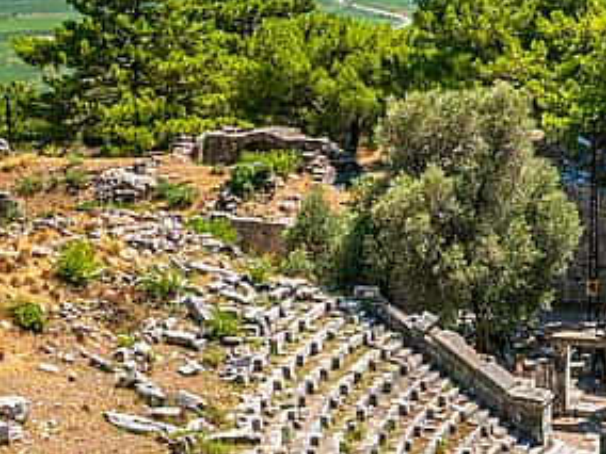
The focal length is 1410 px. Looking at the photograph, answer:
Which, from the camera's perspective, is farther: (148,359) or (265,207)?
(265,207)

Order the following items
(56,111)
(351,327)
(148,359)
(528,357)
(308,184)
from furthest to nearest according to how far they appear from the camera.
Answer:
(56,111) → (308,184) → (528,357) → (351,327) → (148,359)

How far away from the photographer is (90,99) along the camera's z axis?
153 feet

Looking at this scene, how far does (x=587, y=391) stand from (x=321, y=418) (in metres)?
9.53

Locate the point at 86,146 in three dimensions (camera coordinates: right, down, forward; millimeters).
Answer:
(-6857, -2597, 46088)

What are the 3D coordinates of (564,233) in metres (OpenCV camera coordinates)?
(5.40, 0.14, 28.90)

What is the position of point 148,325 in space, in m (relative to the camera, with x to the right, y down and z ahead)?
(-2.18, 1.39, 20.52)

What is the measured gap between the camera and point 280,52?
1749 inches

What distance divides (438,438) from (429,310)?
6232mm

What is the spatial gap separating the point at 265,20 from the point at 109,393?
37066mm

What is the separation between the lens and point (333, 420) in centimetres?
2044

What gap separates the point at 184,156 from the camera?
40222 millimetres

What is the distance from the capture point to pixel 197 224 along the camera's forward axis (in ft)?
87.1

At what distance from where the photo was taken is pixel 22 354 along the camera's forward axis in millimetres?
18331

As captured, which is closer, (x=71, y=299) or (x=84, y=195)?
(x=71, y=299)

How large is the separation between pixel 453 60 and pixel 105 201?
13.1 metres

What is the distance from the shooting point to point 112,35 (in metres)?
46.3

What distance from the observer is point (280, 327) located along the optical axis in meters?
22.2

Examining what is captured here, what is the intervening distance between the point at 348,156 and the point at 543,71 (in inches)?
238

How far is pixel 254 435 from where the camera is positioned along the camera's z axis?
17.7 metres

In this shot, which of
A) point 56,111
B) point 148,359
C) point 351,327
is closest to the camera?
point 148,359

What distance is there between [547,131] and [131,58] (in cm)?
1546

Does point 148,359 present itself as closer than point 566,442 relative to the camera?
Yes
